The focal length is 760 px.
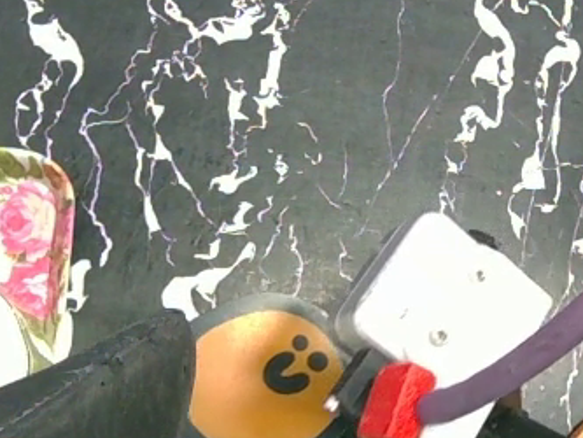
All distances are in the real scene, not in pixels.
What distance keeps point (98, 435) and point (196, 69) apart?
0.956 feet

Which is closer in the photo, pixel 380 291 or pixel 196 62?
pixel 380 291

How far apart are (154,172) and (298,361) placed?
0.112 metres

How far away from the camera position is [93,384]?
11.2 cm

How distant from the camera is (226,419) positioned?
13.95 inches

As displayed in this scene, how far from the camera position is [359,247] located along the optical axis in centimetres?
37.7

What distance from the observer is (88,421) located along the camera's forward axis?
0.110 meters

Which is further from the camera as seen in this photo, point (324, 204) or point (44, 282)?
point (324, 204)

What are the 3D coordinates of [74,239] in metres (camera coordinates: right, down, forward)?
(-0.095, 0.009, 0.364)

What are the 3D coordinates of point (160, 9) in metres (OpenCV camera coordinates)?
(-0.062, -0.102, 0.389)

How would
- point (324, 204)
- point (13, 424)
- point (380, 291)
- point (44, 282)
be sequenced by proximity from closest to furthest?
point (13, 424) < point (380, 291) < point (44, 282) < point (324, 204)

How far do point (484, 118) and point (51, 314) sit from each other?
0.231 meters

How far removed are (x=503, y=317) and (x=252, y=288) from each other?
19.1cm

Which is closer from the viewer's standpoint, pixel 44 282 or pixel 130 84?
pixel 44 282

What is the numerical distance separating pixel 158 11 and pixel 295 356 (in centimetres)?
18.0

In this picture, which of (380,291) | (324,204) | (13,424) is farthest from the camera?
(324,204)

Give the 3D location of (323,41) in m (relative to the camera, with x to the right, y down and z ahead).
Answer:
(0.018, -0.091, 0.395)

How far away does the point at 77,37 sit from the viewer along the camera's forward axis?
15.03 inches

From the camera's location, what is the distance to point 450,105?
396 mm

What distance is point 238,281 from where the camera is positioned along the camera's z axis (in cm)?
36.8

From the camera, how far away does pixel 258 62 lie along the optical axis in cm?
38.9

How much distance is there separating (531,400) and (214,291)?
167 mm

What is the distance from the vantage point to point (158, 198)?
37.1 cm
